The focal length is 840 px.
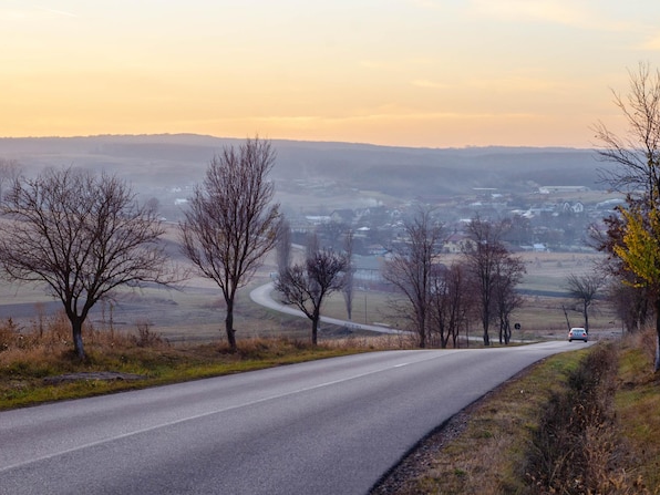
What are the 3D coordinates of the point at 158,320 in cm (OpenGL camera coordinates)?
(-1406, -601, -6863)

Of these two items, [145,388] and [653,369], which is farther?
[653,369]

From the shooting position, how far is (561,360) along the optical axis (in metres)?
29.1

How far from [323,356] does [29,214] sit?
11.1 m

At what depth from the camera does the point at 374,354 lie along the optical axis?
1192 inches

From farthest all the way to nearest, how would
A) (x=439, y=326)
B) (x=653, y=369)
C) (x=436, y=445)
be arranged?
(x=439, y=326)
(x=653, y=369)
(x=436, y=445)

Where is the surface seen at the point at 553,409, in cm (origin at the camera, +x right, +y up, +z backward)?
(446, -323, -1674)

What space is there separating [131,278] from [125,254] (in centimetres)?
79

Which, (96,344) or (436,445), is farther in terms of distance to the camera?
(96,344)

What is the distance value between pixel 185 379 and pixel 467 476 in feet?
33.4

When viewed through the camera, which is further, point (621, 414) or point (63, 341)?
point (63, 341)

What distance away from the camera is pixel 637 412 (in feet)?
53.6

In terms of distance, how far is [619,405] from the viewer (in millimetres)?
18056

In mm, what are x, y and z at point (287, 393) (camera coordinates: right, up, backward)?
(-824, -2823, -16137)

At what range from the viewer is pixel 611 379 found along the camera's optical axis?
23829 millimetres

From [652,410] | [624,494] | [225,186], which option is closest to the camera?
[624,494]

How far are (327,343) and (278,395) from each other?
66.2ft

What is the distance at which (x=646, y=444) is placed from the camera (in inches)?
527

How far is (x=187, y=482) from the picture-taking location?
8.62 m

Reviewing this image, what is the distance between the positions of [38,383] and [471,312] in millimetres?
54306

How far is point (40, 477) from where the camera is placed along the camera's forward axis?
850cm

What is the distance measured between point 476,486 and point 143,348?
1594 centimetres

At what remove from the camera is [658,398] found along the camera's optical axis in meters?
17.2
